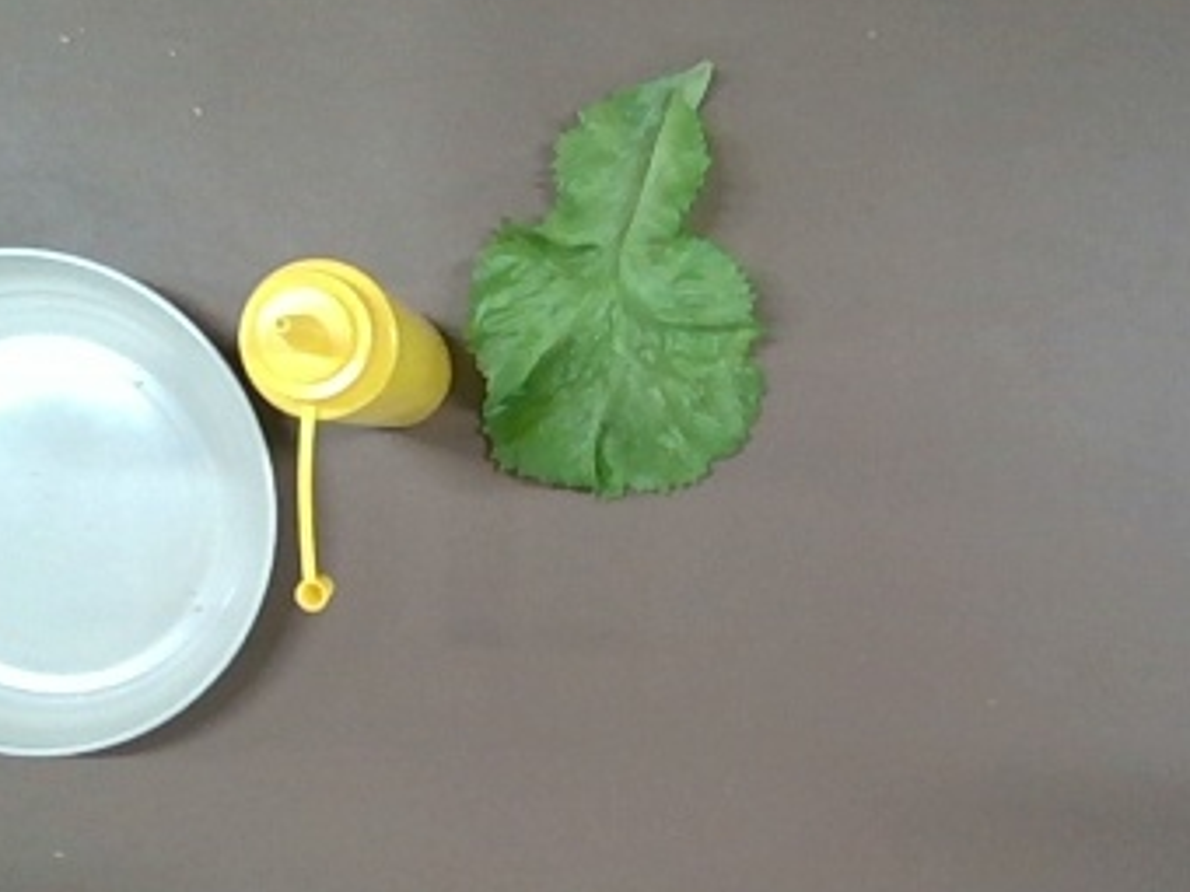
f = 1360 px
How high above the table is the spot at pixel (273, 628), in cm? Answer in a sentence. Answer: Relative to the table, the height of the spot at pixel (273, 628) is 0.0 cm.
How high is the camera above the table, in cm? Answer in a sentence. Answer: The lens's height over the table is 55.4 cm.
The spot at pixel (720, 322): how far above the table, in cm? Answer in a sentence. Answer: The spot at pixel (720, 322) is 2.1 cm above the table.
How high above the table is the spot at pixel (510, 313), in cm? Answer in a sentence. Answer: The spot at pixel (510, 313) is 2.4 cm above the table.
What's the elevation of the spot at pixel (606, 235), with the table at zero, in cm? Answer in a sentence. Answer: Measured up from the table, the spot at pixel (606, 235) is at 1.6 cm.
